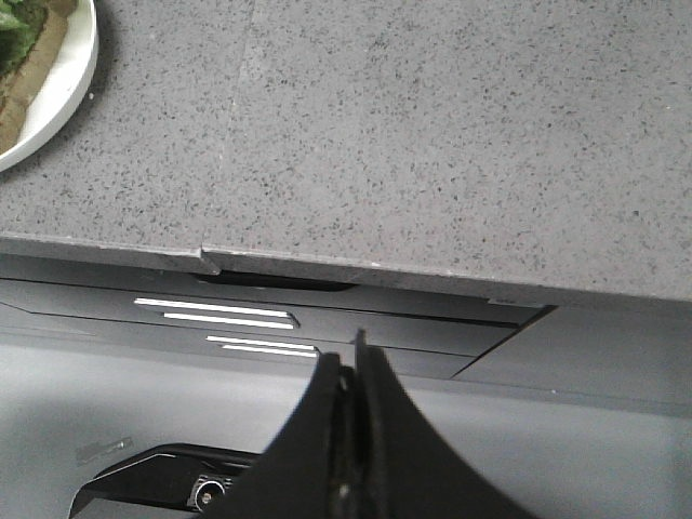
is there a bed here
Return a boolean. false
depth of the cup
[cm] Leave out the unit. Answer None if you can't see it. None
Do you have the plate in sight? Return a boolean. true
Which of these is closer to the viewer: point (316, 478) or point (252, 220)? point (316, 478)
